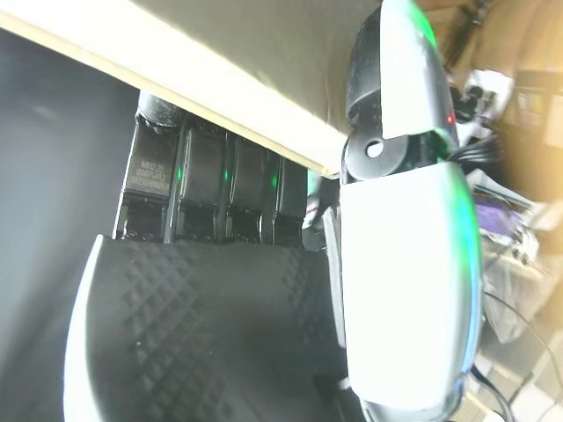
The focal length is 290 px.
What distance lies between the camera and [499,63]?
620 millimetres

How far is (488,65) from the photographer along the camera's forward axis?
636 mm

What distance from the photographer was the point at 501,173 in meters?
0.831

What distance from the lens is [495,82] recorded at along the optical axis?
0.635 metres

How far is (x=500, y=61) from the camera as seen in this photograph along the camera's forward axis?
0.618 metres
